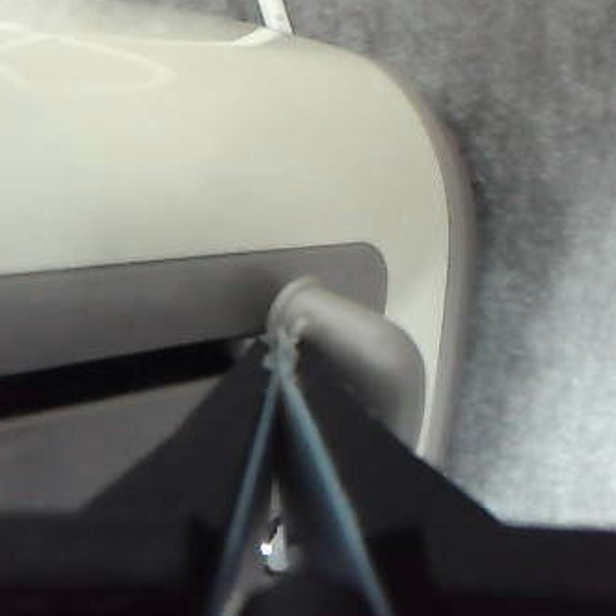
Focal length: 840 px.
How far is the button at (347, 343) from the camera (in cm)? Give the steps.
Actual span ~ 3.1 cm
Edge pixels: (281, 292), (429, 406)
Span in the image = sqrt((429 - 281)**2 + (406 - 292)**2) = 187 px
Distance = focal length * actual span / span in the image = 840 * 3.1 / 187 = 13.9 cm
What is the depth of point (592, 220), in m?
0.182
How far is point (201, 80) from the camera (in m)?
0.153
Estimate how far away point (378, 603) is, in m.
0.071
